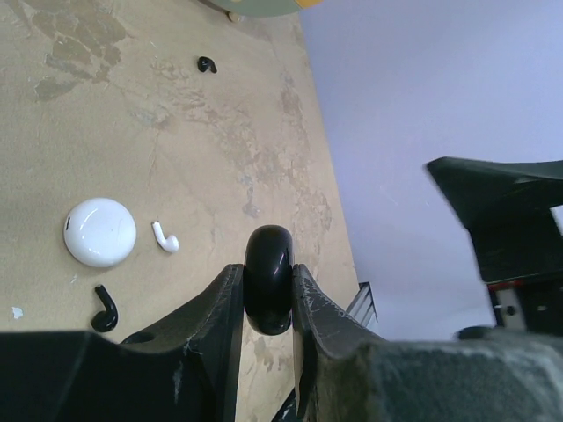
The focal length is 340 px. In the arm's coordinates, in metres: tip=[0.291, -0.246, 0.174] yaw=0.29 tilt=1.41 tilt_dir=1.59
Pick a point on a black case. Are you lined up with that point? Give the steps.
Black case: at (266, 255)
Where the gripper would land if it went straight down: (61, 303)
Gap right in the image ~ -0.011 m (measured parallel to the ground, though from here the point appears right of the landing spot)
Gap up in the image ~ 0.003 m
Image right, in the arm's axes = (cos(yaw), sin(yaw)) = (cos(0.29), sin(0.29)) = (0.958, 0.286)
Image up, in the arm's axes = (-sin(yaw), cos(yaw)) = (-0.286, 0.958)
Move = gap right * image right + gap up * image up = -0.011 * (0.958, 0.286) + 0.003 * (-0.286, 0.958) = (-0.011, 0.000) m
New position = tip + move = (0.291, -0.246) + (-0.011, 0.000) = (0.280, -0.246) m
Length of the move = sqrt((-0.011)**2 + 0.000**2) = 0.011 m
Lined up (within 0.02 m)? 0.011 < 0.02, so yes
